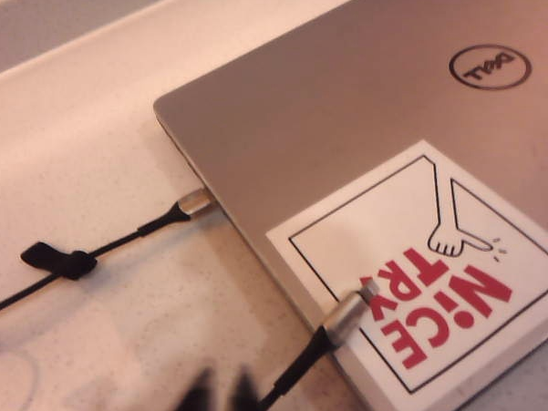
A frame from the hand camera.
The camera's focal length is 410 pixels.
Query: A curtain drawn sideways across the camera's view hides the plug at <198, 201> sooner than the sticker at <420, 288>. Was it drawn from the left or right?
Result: left
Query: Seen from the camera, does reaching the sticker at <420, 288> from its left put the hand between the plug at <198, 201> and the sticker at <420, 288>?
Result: yes
